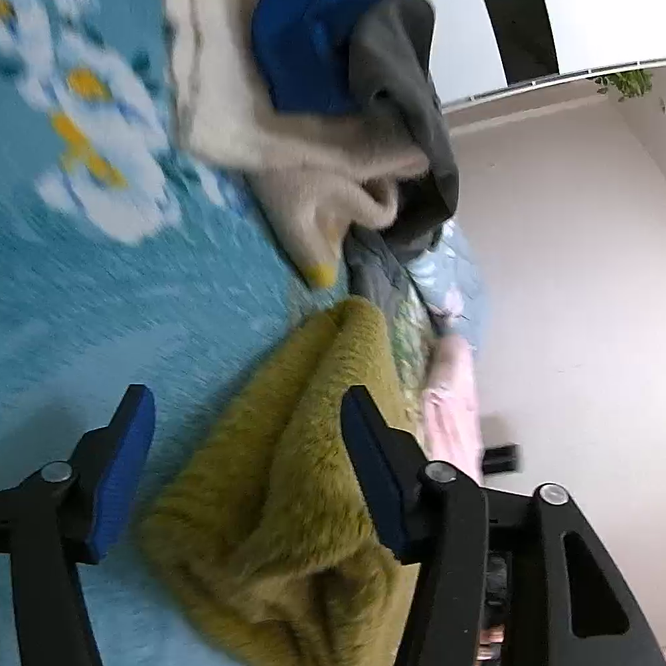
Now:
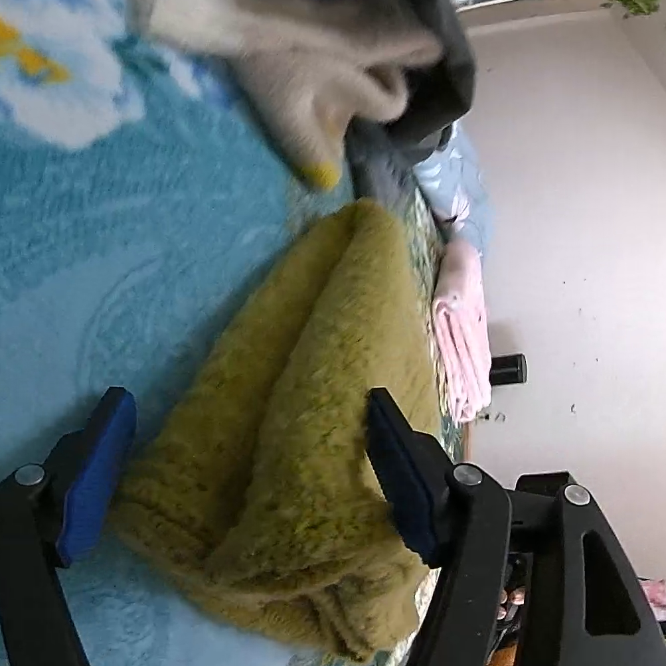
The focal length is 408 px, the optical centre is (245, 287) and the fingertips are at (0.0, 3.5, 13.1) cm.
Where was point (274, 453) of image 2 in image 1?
[286, 472]
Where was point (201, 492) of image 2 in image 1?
[220, 507]
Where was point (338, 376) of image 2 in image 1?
[330, 422]
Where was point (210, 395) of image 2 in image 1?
[226, 441]
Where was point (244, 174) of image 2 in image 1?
[255, 273]
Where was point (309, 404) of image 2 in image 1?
[308, 440]
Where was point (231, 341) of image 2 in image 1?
[241, 404]
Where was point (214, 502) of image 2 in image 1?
[232, 514]
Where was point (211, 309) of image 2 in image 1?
[223, 380]
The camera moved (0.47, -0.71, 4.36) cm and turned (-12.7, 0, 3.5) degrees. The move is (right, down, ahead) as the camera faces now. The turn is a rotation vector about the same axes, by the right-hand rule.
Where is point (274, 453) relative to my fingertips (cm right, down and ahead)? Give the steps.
Match in image 1: (286, 472)
Lens distortion: too large to triangulate
Depth by eye ≈ 10.9 cm
Right of the camera ≈ 0.8 cm
Down from the camera ≈ 4.7 cm
From the fingertips = (right, down, depth) − fingertips = (0.8, 4.7, 10.9) − (0.0, 3.5, 13.1) = (0.8, 1.2, -2.2) cm
Would the fingertips close on that exact spot? yes
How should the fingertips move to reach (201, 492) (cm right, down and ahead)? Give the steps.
Match in image 1: (220, 507)
Lens distortion: too large to triangulate
Depth by eye ≈ 11.4 cm
Right of the camera ≈ -1.3 cm
Down from the camera ≈ 6.3 cm
From the fingertips = (right, down, depth) − fingertips = (-1.3, 6.3, 11.4) − (0.0, 3.5, 13.1) = (-1.3, 2.8, -1.7) cm
Would the fingertips close on that exact spot? no
